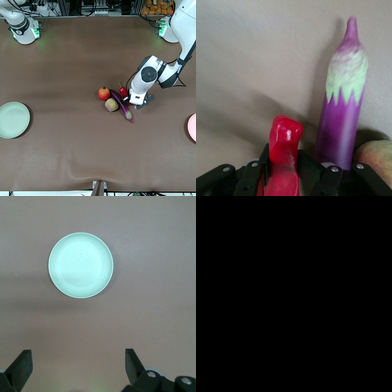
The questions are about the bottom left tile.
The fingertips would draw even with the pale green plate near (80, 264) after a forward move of 42.1 centimetres.
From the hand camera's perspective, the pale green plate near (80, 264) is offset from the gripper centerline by 11.9 centimetres up.
